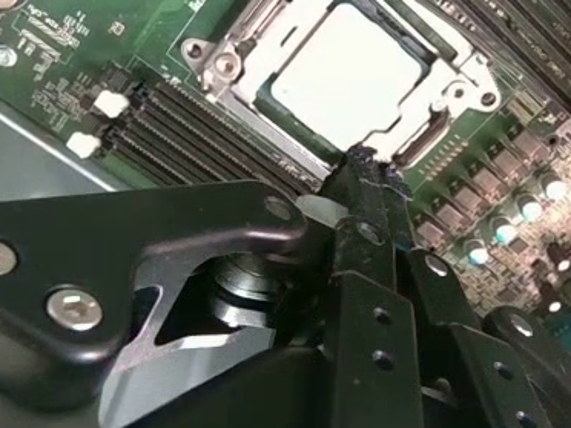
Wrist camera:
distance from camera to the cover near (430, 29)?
I'd estimate 8.3 inches.
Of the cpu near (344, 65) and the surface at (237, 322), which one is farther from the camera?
The cpu near (344, 65), I'd say.
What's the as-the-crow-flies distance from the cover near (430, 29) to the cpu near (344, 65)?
~1.3 inches
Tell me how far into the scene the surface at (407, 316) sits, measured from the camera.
Around 3.7 inches.
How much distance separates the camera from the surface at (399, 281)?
I'd estimate 4.7 inches.
